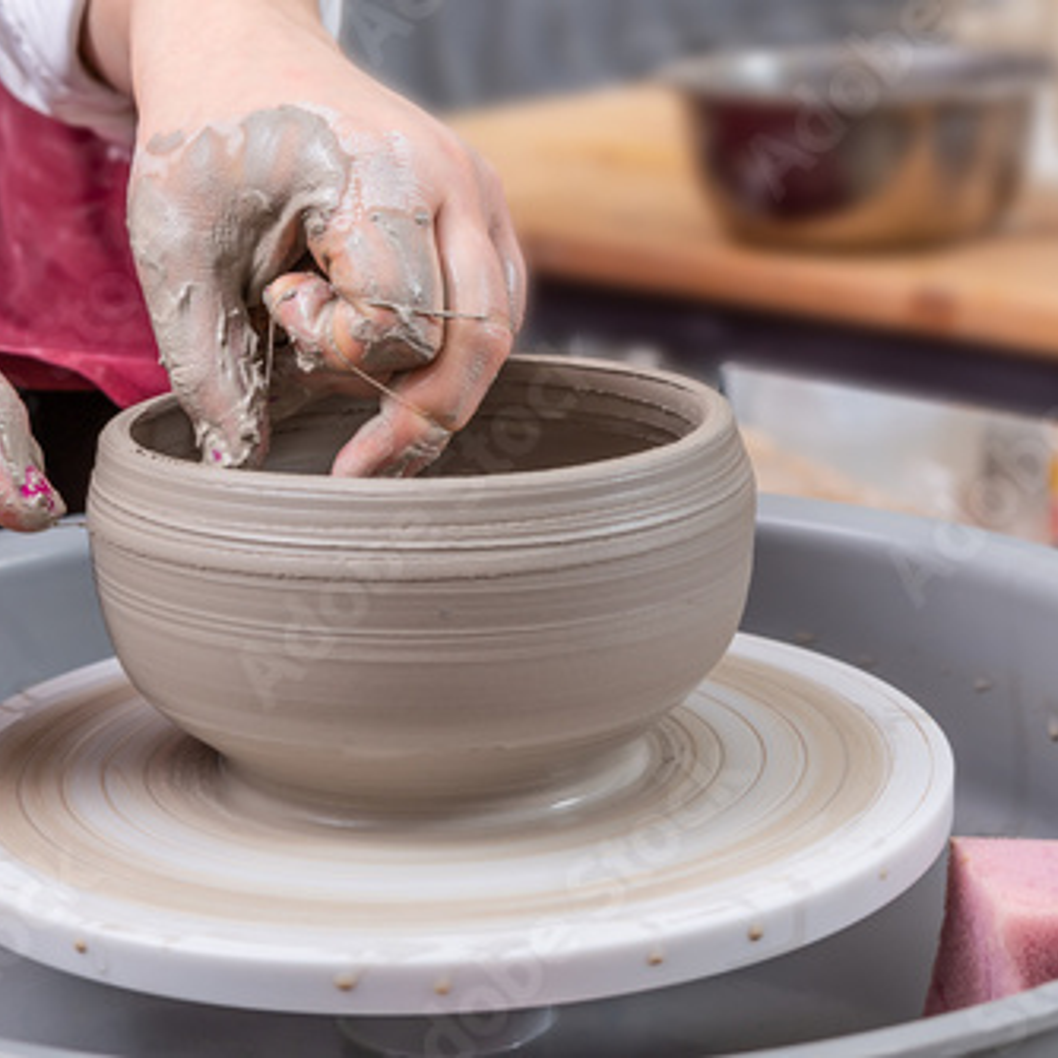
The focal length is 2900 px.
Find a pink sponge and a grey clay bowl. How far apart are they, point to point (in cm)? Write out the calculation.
Pink sponge: at (1056, 910), depth ≈ 69.6 cm
Grey clay bowl: at (432, 587), depth ≈ 66.2 cm
Offset in the image plane ≈ 16.9 cm
Depth offset = 69.6 - 66.2 = 3.4 cm
Total distance = √(offset in the image plane² + depth offset²) = √(16.9² + 3.4²) = 17.2 cm
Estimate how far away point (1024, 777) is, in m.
0.822
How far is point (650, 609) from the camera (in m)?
0.680
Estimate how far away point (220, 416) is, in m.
0.735
